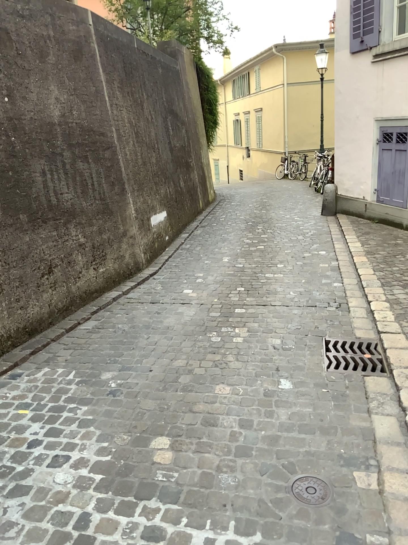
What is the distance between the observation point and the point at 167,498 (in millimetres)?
1894

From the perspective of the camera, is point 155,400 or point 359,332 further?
point 359,332

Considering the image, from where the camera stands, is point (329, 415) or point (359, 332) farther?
point (359, 332)

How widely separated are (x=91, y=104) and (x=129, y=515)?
390 centimetres

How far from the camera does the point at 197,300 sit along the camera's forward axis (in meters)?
4.25

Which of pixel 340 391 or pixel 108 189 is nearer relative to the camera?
pixel 340 391

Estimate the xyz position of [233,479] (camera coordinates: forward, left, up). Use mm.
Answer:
(1990, -127, -915)

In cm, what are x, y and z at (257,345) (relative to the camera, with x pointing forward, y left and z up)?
(328, -38, -54)

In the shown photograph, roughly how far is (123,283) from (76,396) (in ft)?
7.43

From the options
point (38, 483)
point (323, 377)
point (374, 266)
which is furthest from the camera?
point (374, 266)

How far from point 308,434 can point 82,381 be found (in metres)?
1.44

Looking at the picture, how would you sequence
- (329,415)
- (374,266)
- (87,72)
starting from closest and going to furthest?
(329,415)
(87,72)
(374,266)

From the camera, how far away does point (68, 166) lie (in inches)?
161

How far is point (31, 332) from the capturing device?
356cm

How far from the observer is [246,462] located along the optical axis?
6.86ft

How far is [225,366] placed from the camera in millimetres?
2992

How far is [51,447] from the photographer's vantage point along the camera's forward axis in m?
2.26

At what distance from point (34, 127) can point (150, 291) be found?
1.85 m

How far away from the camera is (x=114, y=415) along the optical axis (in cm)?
250

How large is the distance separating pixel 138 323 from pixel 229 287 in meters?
1.13

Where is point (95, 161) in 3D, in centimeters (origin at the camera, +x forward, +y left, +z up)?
(453, 109, 109)

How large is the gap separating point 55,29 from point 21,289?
238 centimetres

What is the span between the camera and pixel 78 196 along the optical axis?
4.21 metres
